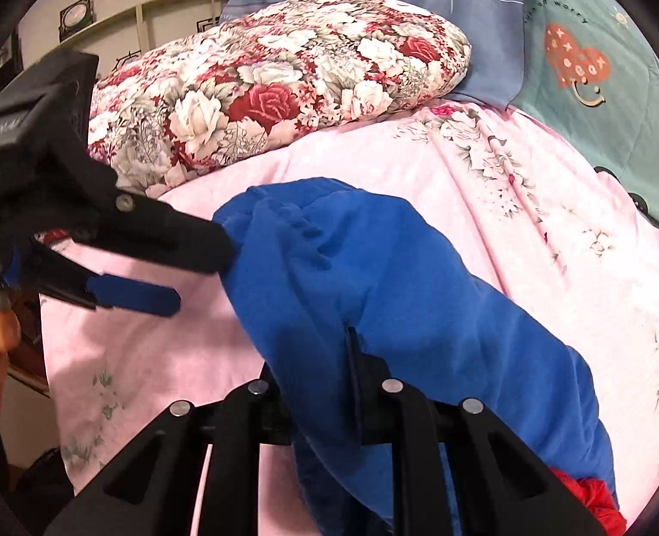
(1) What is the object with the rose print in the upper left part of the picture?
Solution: It is a pillow with a floral print.
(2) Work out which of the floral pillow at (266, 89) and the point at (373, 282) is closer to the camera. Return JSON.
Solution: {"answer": "point at (373, 282)"}
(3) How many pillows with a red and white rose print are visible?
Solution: One pillow
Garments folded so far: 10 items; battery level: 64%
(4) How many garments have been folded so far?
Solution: A total of 10 items have been folded so far.
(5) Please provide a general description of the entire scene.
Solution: A bright blue cloth is held by a black gripper above a bed covered with a pale pink floral sheet. A pillow with red and white flowers lies behind it, and a teal fabric with a heart design is visible at the upper right. Part of another black gripper with a blue tip reaches in from the left.
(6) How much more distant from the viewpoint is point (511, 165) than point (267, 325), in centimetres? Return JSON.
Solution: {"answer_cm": 17.2}
